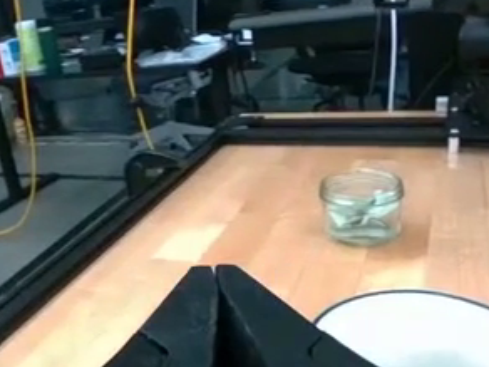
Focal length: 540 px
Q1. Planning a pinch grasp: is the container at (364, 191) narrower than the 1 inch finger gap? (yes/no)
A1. no

